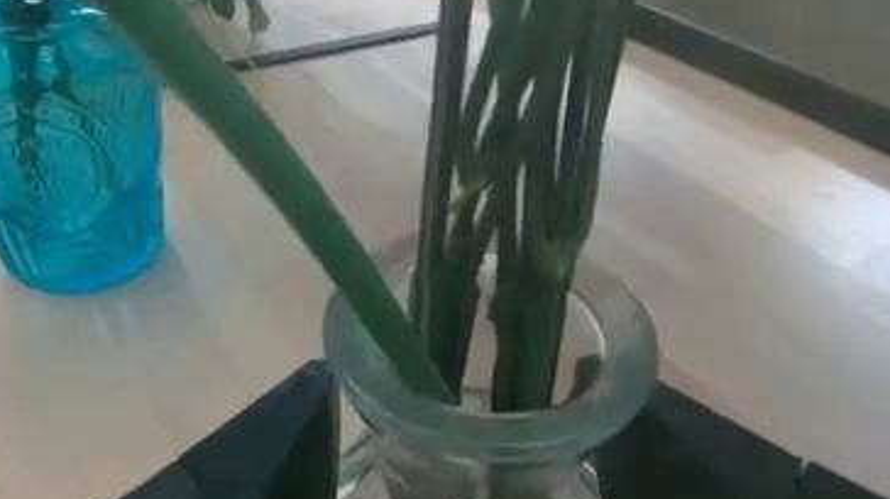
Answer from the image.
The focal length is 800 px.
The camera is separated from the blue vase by 22cm.
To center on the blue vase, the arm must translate left.
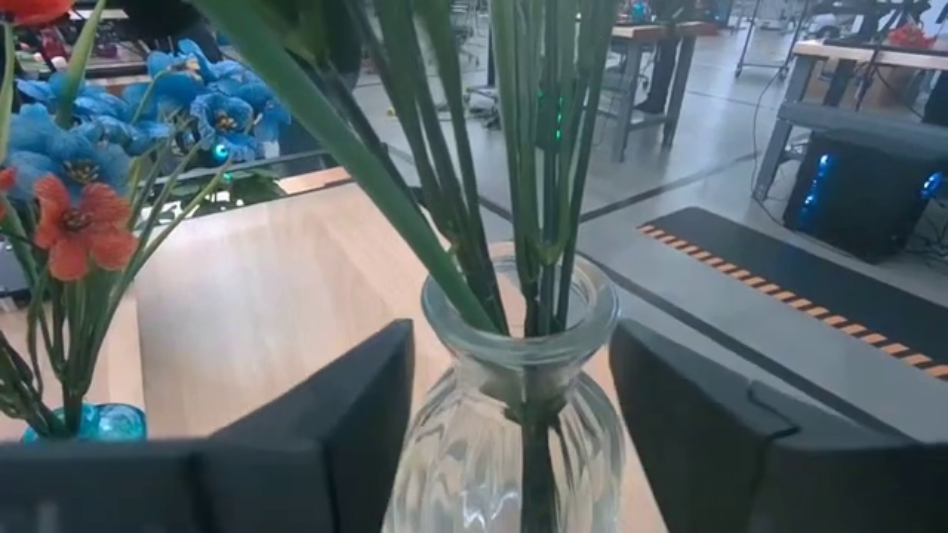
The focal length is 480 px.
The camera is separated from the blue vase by 27cm.
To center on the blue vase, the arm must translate left.
